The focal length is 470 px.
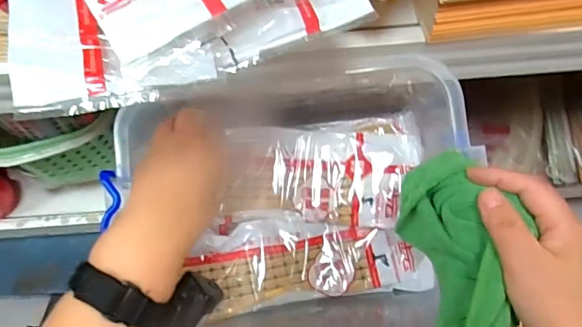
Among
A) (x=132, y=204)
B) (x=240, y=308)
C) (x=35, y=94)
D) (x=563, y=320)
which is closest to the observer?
(x=35, y=94)

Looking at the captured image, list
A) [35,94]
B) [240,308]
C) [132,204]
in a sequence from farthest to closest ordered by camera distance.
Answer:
1. [240,308]
2. [132,204]
3. [35,94]

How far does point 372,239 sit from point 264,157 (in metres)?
0.14

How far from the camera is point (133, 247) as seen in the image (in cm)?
32.2

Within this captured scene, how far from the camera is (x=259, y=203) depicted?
1.643ft

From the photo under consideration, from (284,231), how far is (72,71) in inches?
12.45

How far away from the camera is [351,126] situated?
51.4 centimetres

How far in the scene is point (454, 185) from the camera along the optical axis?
14.68 inches

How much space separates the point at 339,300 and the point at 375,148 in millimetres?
168

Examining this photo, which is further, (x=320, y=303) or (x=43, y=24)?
(x=320, y=303)

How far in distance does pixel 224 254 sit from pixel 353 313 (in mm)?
152

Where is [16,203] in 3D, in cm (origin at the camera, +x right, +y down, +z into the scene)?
(-49.1, 7.1, 83.6)

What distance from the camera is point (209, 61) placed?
24.8 centimetres

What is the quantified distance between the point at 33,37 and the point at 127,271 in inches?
6.12

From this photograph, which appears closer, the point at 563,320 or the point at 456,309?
the point at 563,320

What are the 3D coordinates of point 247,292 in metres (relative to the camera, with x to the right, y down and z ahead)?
(-0.046, 0.135, 0.488)

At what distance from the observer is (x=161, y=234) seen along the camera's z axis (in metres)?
0.34

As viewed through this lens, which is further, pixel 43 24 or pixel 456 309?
pixel 456 309

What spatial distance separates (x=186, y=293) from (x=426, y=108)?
12.04 inches

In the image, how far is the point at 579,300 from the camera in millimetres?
303

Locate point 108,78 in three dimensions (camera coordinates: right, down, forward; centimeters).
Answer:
(-9.1, -4.2, 23.3)

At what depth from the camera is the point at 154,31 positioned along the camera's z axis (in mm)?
238

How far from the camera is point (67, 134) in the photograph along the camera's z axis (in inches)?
23.89
